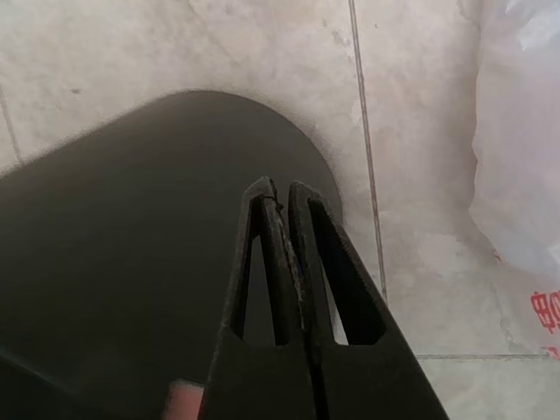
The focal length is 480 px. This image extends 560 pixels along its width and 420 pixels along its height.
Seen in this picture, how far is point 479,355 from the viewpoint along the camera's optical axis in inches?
14.70

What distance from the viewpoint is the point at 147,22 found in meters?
0.354

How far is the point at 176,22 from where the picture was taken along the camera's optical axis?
34.7 cm

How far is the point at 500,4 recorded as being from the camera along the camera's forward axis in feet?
0.906

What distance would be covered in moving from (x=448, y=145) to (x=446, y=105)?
0.027 meters

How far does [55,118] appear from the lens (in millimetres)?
401

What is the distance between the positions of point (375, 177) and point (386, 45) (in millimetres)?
89

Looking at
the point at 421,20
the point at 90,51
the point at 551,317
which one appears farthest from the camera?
the point at 90,51

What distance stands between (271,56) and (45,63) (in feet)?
0.653

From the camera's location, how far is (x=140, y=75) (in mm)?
367

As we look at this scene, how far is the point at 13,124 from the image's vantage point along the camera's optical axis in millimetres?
418

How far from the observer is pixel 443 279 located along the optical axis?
14.21 inches

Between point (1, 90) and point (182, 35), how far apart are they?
18.9 cm

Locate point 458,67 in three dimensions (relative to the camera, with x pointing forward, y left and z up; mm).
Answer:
(308, -111, 89)

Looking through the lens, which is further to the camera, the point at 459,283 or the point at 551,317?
the point at 459,283

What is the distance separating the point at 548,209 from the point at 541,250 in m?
0.019

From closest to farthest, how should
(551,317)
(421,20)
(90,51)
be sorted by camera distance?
1. (551,317)
2. (421,20)
3. (90,51)

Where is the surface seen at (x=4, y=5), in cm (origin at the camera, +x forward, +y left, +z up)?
(38.5, 23.1, 17.1)

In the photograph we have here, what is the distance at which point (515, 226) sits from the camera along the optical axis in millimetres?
230

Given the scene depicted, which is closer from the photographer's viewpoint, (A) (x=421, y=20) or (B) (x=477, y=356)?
(A) (x=421, y=20)

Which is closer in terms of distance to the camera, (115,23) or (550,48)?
(550,48)

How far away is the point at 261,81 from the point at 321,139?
0.059 meters

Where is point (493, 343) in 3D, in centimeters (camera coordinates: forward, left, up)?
(36.8, -15.9, -10.0)
